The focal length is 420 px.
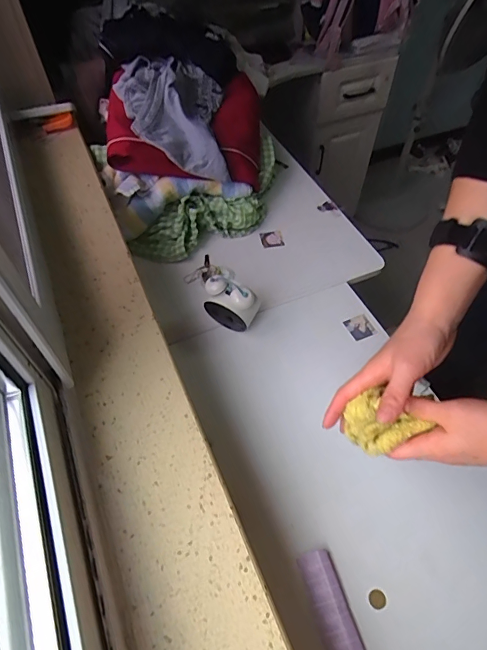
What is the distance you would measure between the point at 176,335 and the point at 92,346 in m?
0.199

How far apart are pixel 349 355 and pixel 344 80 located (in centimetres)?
115.2

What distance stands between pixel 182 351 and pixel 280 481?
260mm

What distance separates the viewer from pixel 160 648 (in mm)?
364

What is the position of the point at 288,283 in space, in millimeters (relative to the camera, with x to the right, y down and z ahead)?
(86, -80, 801)

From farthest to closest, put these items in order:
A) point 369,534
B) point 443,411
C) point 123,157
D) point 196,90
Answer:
point 196,90
point 123,157
point 369,534
point 443,411

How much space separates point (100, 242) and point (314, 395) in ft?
1.389

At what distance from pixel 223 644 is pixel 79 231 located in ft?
1.918

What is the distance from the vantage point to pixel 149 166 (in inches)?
30.89

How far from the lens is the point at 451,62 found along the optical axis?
1383 millimetres

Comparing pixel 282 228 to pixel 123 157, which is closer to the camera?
pixel 123 157

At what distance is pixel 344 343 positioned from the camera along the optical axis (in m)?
0.721

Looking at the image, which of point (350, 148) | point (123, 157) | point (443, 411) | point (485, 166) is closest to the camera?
point (443, 411)

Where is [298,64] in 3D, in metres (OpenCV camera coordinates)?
(0.175, -0.836, 1.339)

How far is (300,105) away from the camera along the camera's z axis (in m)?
1.397

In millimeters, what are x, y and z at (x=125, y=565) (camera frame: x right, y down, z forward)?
(-114, 232, 403)

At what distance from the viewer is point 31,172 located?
743 millimetres

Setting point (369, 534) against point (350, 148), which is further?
point (350, 148)

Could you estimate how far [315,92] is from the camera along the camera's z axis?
141.1 cm

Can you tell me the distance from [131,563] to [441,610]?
0.391 metres

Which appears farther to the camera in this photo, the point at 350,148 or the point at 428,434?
the point at 350,148

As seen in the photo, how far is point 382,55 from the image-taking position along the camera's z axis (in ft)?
4.598

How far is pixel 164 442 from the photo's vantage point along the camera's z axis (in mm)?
472
